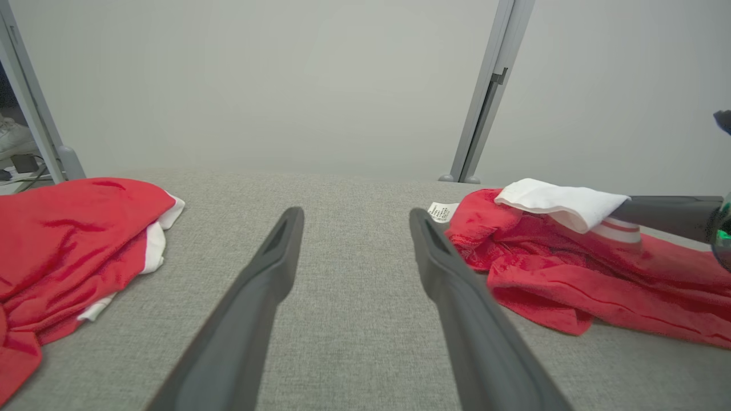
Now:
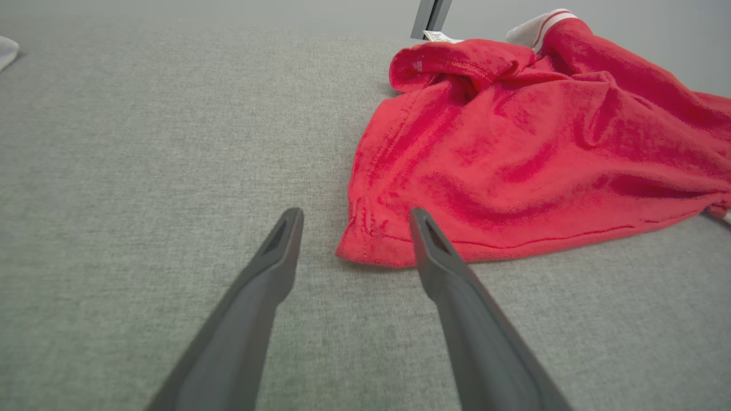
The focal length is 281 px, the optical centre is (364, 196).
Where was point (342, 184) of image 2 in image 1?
[439, 333]
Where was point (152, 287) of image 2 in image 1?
out of view
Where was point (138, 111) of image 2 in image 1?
hidden
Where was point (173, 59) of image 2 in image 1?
hidden
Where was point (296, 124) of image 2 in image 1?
[394, 276]
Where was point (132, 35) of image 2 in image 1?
[260, 193]
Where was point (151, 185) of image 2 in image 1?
[299, 330]
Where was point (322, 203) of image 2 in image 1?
[428, 352]
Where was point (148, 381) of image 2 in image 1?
out of view
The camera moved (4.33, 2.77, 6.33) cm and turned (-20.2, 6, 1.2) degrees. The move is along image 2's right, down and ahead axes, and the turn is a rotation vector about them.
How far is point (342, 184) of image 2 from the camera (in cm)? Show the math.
Same point in image 1: (439, 333)
Lens distortion: small
Corrected for the turn = (439, 333) rotated by (20.2, -6, -1.2) degrees = (404, 222)
Parallax in x = 404 − 342 = 62 px
Pixels from centre = 404 − 364 = 40 px
Depth = (focal length × move right − pixels from centre × move ahead) ÷ parallax = (281 × 4.33 − 40 × 6.33) ÷ 62 = (1216.73 − 253.2) ÷ 62 = 963.53 ÷ 62 = 15.5 cm
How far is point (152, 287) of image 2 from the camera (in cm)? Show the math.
Same point in image 1: out of view, so can't triangulate
Depth by eye ≈ 11.0 cm
